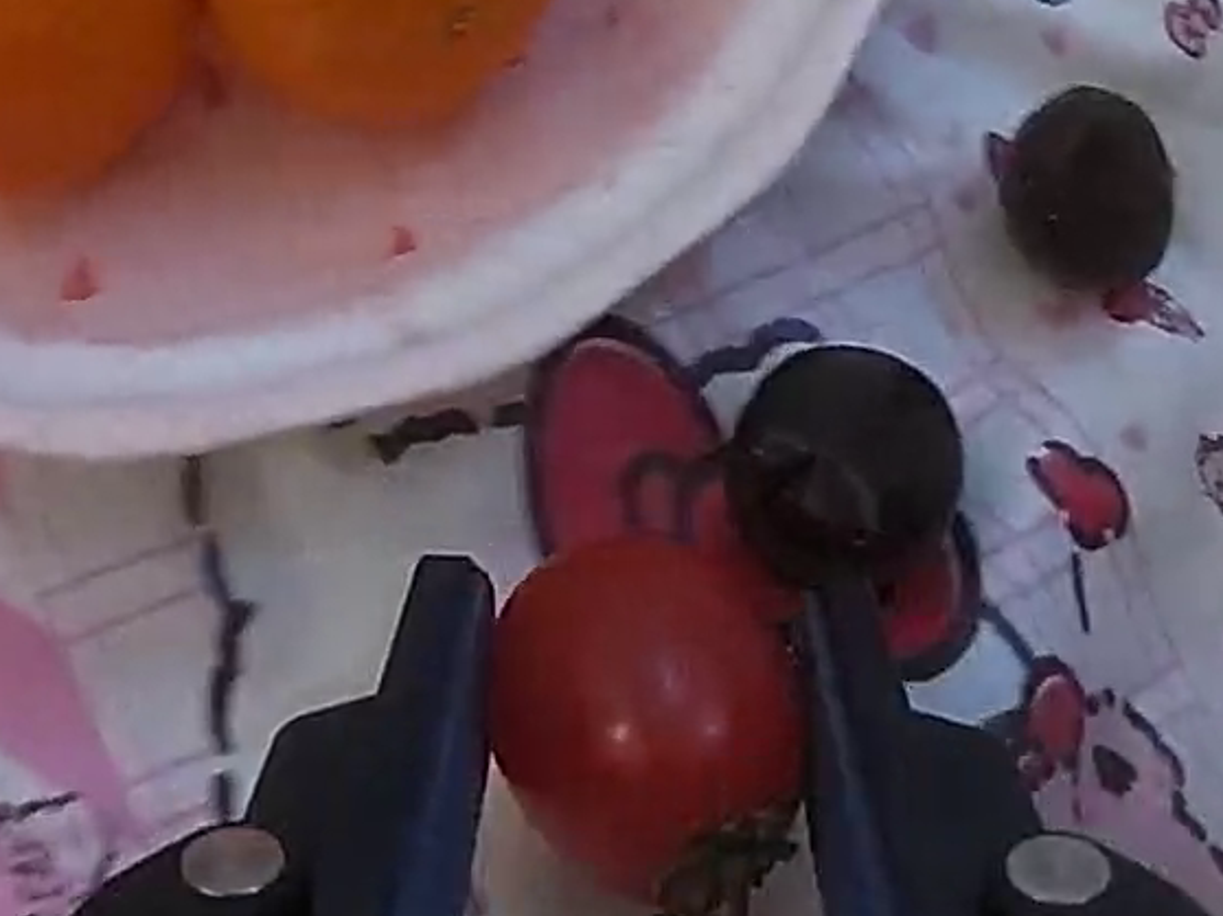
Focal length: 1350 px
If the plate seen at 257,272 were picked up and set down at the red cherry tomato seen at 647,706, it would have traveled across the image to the right.
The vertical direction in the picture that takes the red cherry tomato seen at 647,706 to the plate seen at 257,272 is up.
